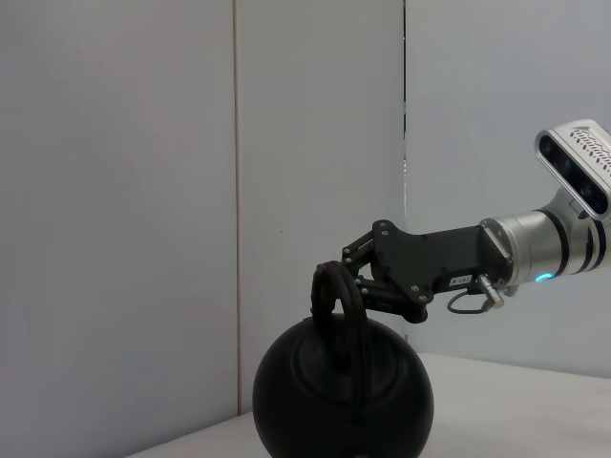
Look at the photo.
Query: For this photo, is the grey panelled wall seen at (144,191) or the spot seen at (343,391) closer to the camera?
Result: the spot seen at (343,391)
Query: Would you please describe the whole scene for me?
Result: A robot arm with a black gripper reaches in from the right towards a rounded black object with a looped handle, which looks like a kettle. The object stands on a pale surface in front of plain, light grey panels.
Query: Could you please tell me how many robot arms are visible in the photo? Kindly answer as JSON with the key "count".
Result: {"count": 1}
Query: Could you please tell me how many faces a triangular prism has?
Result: A triangular prism has five faces.
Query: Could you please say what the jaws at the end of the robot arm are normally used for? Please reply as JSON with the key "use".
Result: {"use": "gripping and holding objects"}
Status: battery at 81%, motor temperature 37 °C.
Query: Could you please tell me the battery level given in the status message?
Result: It is 81%.
